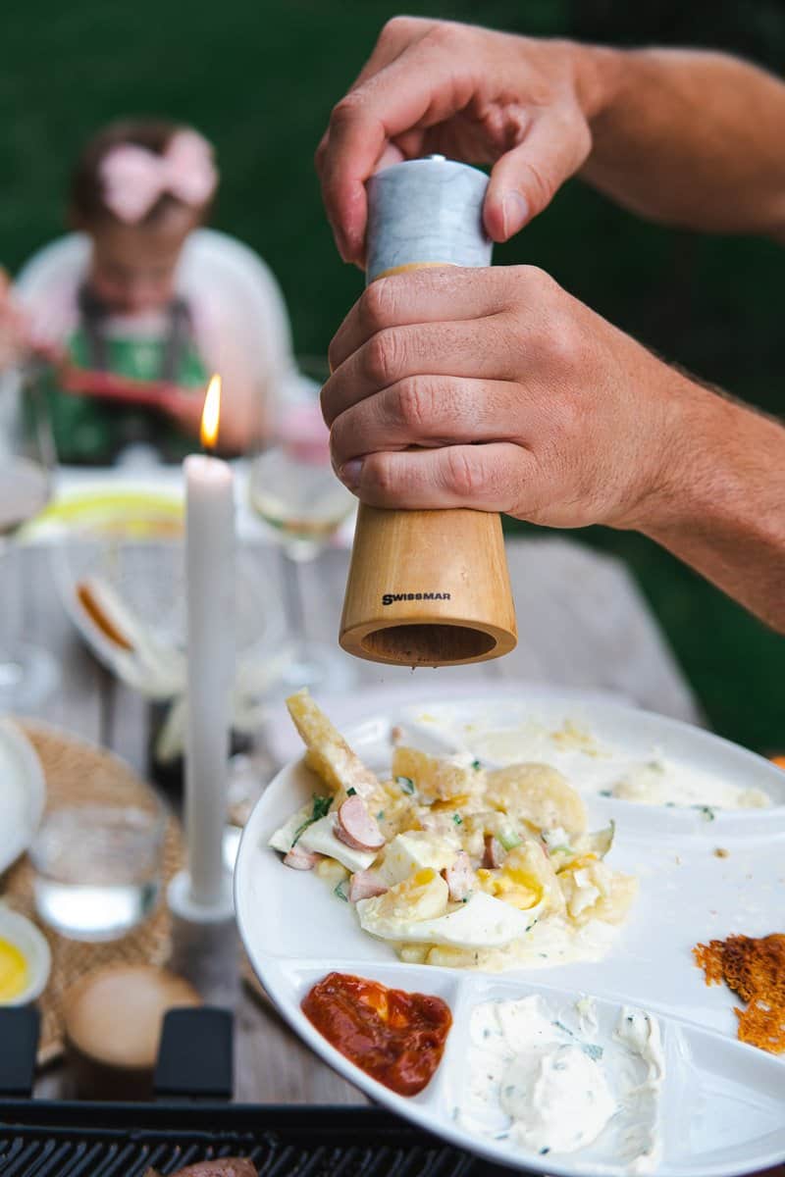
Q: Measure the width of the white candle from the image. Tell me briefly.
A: Looks like 19 millimetres.
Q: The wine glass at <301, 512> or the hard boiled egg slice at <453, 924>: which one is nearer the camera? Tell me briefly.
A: The hard boiled egg slice is nearer.
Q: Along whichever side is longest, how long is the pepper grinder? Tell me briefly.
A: 181 millimetres end to end.
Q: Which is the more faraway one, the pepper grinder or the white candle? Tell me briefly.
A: The white candle is further away.
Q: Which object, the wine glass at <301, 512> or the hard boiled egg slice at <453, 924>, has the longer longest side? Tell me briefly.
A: The wine glass is larger.
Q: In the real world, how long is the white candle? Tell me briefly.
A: Around 235 millimetres, longest side.
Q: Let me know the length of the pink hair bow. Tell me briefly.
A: I'd put the pink hair bow at 95 millimetres.
